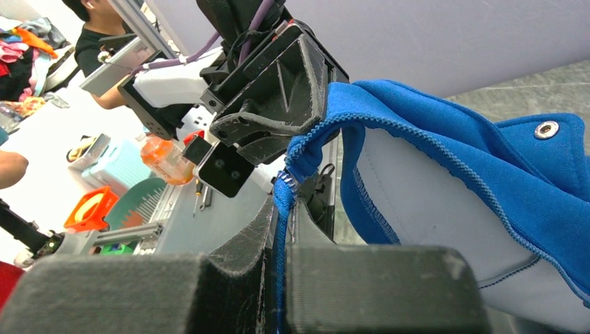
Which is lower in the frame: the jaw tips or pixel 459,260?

Pixel 459,260.

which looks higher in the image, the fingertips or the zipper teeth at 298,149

The zipper teeth at 298,149.

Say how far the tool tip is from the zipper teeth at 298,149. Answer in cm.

Roughly 2.9 centimeters.

